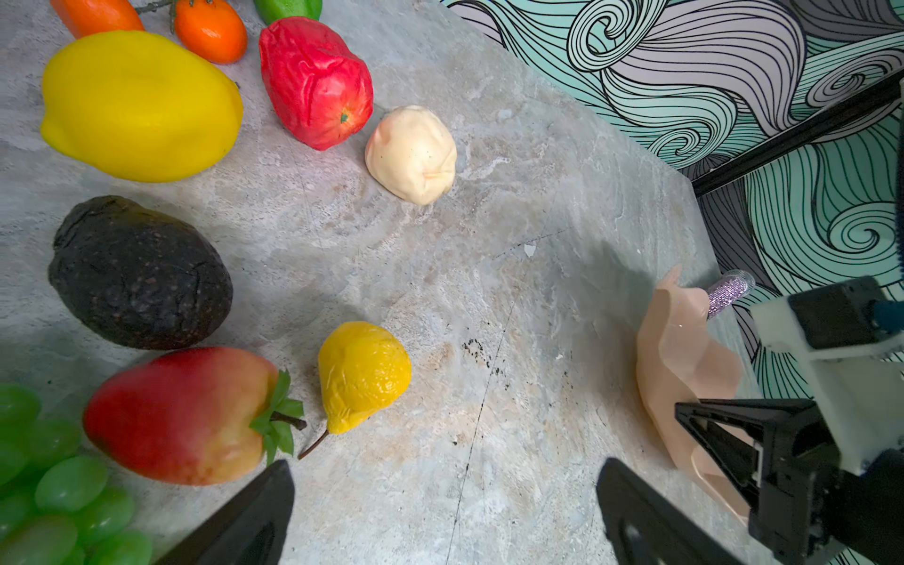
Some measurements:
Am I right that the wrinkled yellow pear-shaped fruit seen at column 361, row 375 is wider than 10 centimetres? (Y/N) N.
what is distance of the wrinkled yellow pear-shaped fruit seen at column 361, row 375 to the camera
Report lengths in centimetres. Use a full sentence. The z-distance from the camera to the wrinkled yellow pear-shaped fruit seen at column 361, row 375 is 17.0 centimetres.
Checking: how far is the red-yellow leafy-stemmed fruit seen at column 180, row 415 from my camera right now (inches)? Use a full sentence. Measured from the camera, the red-yellow leafy-stemmed fruit seen at column 180, row 415 is 5.1 inches away.
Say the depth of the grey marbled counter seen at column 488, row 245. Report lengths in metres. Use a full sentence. The grey marbled counter seen at column 488, row 245 lies at roughly 0.322 metres from the camera.
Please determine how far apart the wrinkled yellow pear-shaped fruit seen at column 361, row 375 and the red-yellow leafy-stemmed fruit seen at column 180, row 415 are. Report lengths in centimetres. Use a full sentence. The Euclidean distance from the wrinkled yellow pear-shaped fruit seen at column 361, row 375 to the red-yellow leafy-stemmed fruit seen at column 180, row 415 measures 7.5 centimetres.
